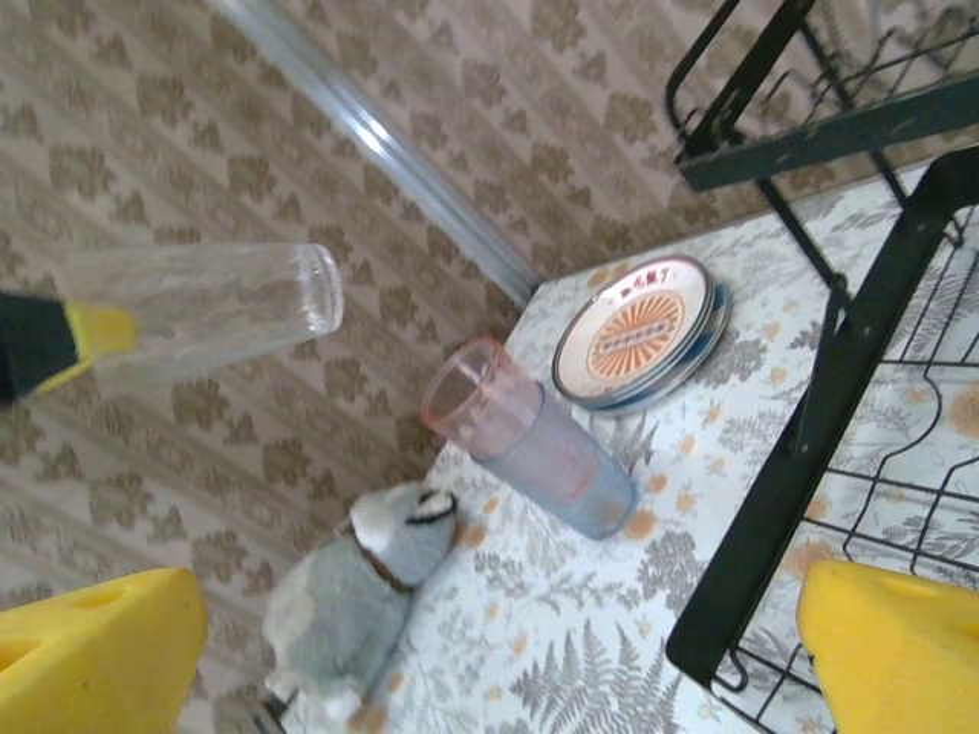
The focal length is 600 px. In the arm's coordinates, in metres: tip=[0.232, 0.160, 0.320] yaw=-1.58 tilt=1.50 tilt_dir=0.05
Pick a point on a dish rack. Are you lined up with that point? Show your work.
Dish rack: pixel (857, 354)
Going straight down, the gripper lands: below the image
Offset right in the image ~ 0.100 m
Offset up in the image ~ 0.280 m
Image right, in the arm's axes = (cos(yaw), sin(yaw)) = (cos(-1.58), sin(-1.58)) = (-0.009, -1.000)
Image up, in the arm's axes = (-sin(yaw), cos(yaw)) = (1.000, -0.009)
Move = offset right * image right + offset up * image up = 0.100 * (-0.009, -1.000) + 0.280 * (1.000, -0.009) = (0.279, -0.103) m
New position = tip + move = (0.232, 0.160) + (0.279, -0.103) = (0.511, 0.057) m
Distance to move = sqrt(0.279**2 + (-0.103)**2) = 0.297 m
Lined up (within 0.02 m)? 0.297 >= 0.02, so no
